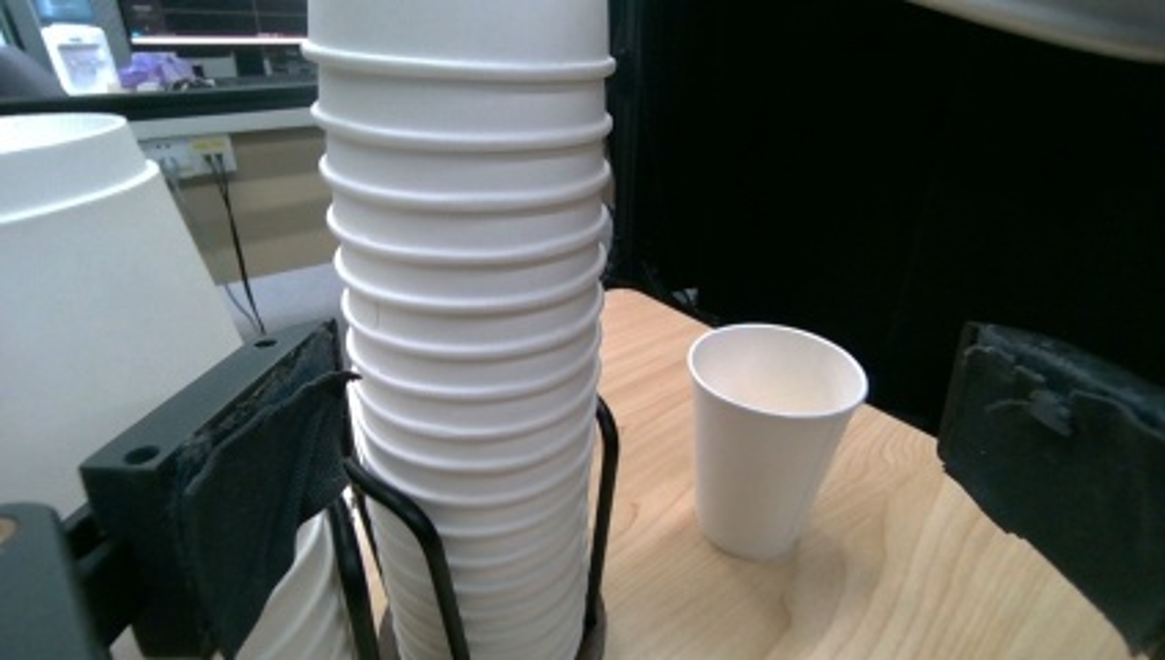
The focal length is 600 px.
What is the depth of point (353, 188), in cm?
15.6
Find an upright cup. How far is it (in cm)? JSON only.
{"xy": [770, 435], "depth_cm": 27.7}
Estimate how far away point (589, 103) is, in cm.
16.1
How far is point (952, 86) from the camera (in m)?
0.945
